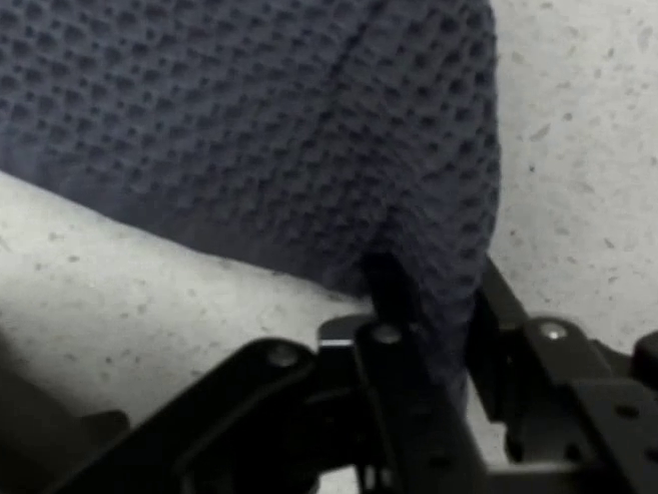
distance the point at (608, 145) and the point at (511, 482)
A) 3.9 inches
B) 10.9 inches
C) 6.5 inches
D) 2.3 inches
A)
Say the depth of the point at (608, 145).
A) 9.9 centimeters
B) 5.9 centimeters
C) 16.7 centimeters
C)
